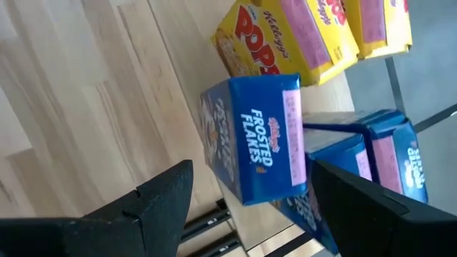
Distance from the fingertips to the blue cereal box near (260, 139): two centimetres.
